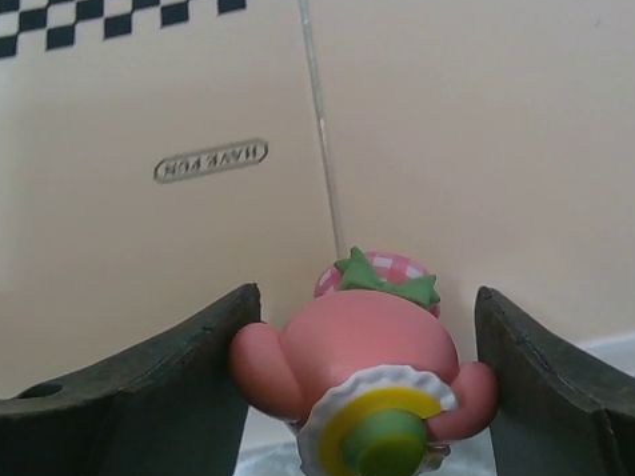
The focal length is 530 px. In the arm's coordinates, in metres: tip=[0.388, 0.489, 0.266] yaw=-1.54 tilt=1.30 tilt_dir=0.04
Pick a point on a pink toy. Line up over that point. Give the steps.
Pink toy: pixel (363, 351)
Going straight down, the gripper lands at: (367, 299)
Offset right in the image ≈ 0.003 m
Offset up in the image ≈ -0.023 m
Image right, in the arm's axes = (cos(yaw), sin(yaw)) = (cos(-1.54), sin(-1.54)) = (0.031, -1.000)
Image up, in the arm's axes = (-sin(yaw), cos(yaw)) = (1.000, 0.031)
Move = offset right · image right + offset up · image up = 0.003 · (0.031, -1.000) + (-0.023) · (1.000, 0.031) = (-0.023, -0.004) m
New position = tip + move = (0.388, 0.489) + (-0.023, -0.004) = (0.365, 0.485) m
Distance to move = √((-0.023)² + (-0.004)²) = 0.023 m
Lined up to begin with (within 0.02 m)? 0.023 ≥ 0.02, so no
